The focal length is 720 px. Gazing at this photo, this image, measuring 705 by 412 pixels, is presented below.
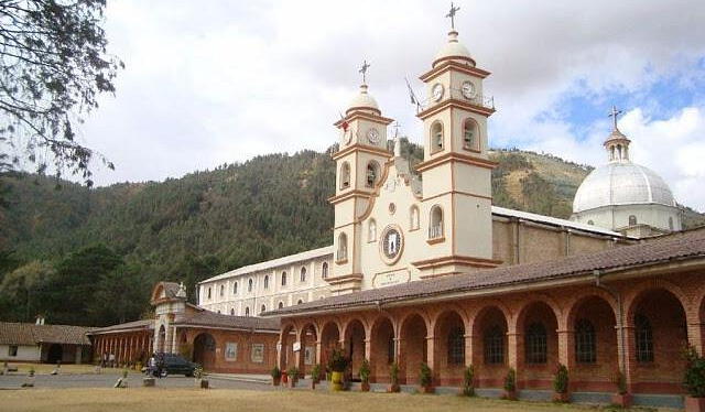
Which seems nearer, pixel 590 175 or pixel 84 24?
pixel 84 24

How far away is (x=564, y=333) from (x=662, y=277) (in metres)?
3.81

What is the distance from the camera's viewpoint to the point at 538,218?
47.2m

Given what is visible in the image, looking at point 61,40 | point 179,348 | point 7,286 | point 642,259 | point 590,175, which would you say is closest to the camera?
point 61,40

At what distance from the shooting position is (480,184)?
40156 mm

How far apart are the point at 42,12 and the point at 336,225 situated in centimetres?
3538

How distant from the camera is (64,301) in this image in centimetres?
7381

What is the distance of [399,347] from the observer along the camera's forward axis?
27.5 m

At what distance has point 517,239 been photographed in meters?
41.4

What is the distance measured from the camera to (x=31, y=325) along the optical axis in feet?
201

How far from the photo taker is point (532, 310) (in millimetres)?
23375

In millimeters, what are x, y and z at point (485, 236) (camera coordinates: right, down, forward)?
(7327, 1672, 39562)

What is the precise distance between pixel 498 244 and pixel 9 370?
2969 centimetres

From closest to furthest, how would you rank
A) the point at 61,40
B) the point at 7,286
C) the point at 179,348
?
1. the point at 61,40
2. the point at 179,348
3. the point at 7,286

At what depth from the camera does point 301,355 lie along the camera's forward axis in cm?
3516

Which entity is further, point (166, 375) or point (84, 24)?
point (166, 375)

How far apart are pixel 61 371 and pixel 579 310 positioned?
35296 mm

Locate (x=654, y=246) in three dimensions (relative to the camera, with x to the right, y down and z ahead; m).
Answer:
(8.42, 1.12, 19.95)

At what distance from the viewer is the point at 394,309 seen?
27.9 m

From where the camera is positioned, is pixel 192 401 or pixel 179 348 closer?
pixel 192 401

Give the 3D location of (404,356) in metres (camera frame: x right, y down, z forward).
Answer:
(2.06, 5.93, 28.28)

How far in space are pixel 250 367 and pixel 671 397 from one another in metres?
35.3

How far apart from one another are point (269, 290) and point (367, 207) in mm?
26869
